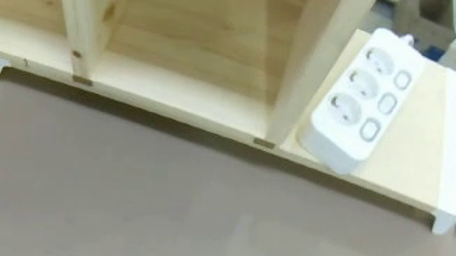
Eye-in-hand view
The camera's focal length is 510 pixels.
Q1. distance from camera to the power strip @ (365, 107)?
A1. about 488 millimetres

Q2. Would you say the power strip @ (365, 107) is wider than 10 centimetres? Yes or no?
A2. no

